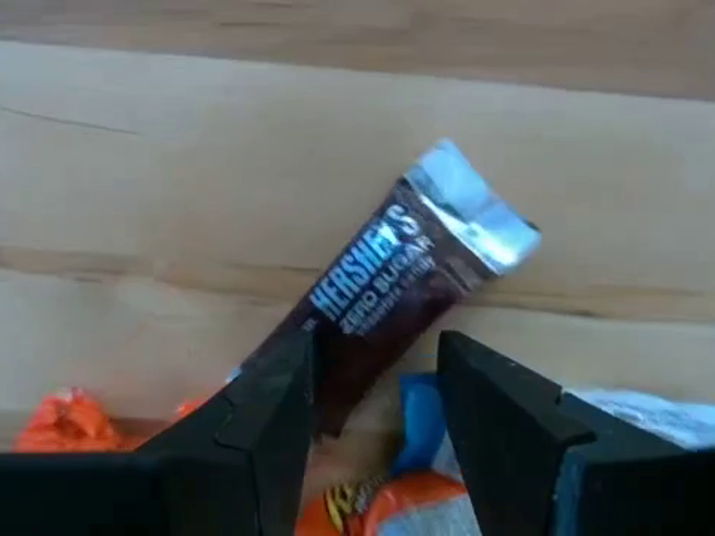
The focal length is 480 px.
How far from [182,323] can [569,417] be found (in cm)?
9.0

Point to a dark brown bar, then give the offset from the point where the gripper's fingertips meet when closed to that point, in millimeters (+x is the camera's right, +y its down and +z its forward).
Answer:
(395, 304), offset (2, -11, -6)

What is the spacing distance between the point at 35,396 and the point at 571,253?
142 millimetres

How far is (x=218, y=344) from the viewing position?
0.122 metres

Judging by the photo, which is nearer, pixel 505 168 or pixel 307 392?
pixel 307 392

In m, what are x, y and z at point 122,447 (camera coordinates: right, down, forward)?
(-0.061, 0.047, 0.123)

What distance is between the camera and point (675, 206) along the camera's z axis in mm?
119

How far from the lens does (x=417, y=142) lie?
110mm

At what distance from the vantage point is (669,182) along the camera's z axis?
117 millimetres

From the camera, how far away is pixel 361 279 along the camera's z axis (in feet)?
0.340

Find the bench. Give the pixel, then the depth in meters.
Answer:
[76, 179], 0.107 meters

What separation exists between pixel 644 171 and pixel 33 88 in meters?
0.139

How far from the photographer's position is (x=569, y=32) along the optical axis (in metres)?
0.106

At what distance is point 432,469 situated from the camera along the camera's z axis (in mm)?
124

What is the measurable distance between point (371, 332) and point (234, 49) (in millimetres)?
67

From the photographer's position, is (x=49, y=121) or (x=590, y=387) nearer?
(x=49, y=121)

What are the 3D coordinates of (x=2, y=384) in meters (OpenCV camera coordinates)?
(-0.093, 0.030, 0.121)

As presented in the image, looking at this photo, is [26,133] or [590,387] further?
[590,387]

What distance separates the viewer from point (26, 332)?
117 mm
